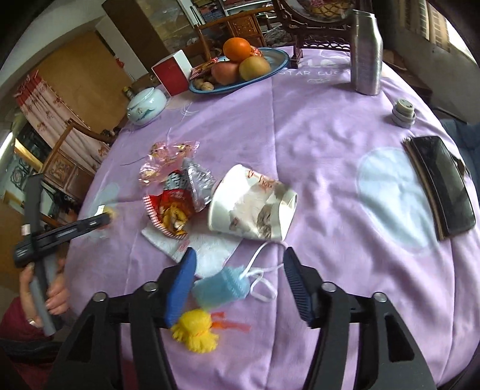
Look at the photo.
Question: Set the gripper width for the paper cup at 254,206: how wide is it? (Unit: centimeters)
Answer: around 8.8 centimeters

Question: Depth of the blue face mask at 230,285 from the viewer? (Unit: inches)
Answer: around 6.3 inches

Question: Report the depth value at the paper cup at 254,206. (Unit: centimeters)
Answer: around 20.4 centimeters

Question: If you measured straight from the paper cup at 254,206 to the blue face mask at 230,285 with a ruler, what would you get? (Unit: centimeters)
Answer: around 8.8 centimeters

